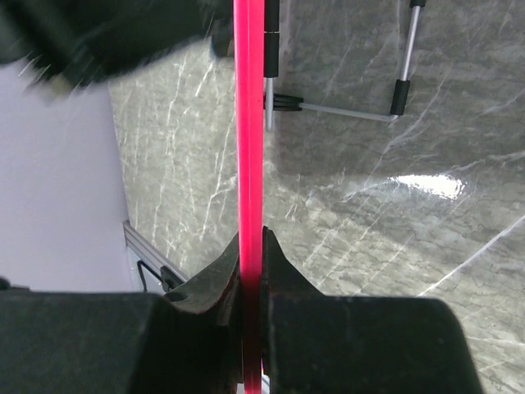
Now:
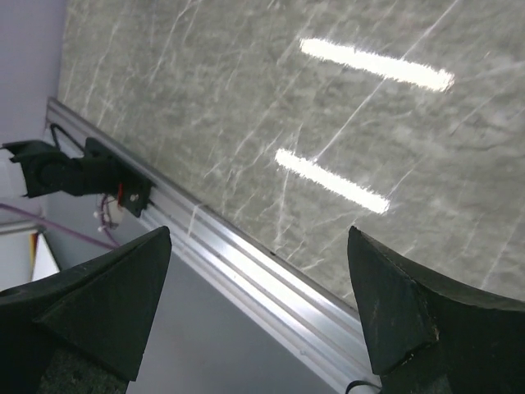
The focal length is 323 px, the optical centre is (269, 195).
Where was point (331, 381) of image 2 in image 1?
out of view
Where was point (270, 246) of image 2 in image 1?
out of view
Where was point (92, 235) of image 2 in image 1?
hidden
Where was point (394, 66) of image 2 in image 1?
hidden
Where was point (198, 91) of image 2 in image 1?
hidden
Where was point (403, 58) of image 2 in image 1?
hidden
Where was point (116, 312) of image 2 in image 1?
on the gripper
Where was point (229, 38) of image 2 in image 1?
hidden
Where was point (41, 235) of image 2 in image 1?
hidden
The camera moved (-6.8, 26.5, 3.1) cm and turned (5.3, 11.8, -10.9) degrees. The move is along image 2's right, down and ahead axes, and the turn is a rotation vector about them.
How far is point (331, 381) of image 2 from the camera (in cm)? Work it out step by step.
Match in image 1: out of view, so can't triangulate
Depth ≈ 35.1 cm
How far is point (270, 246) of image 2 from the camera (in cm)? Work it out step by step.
Match in image 1: out of view, so can't triangulate
Depth ≈ 38.4 cm
